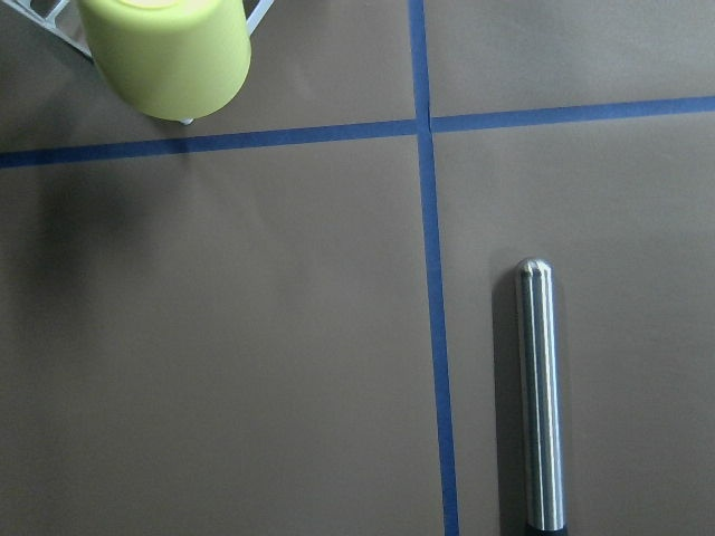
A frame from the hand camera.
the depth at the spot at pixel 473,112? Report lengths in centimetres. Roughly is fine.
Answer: The estimated depth of the spot at pixel 473,112 from the camera is 33 cm.
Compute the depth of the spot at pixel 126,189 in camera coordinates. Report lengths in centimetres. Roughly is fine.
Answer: Seen from the camera, the spot at pixel 126,189 lies at a depth of 34 cm.
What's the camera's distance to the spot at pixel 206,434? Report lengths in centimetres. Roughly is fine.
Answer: Looking through the camera, the spot at pixel 206,434 is about 35 cm away.
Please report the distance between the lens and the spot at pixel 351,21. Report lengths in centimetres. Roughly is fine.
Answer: The spot at pixel 351,21 appears at a camera distance of 33 cm.
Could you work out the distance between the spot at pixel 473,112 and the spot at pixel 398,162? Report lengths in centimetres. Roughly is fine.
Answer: The straight-line distance between the spot at pixel 473,112 and the spot at pixel 398,162 is 6 cm.
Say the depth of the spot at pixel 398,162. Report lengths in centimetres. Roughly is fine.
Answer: The spot at pixel 398,162 is at a depth of 34 cm.
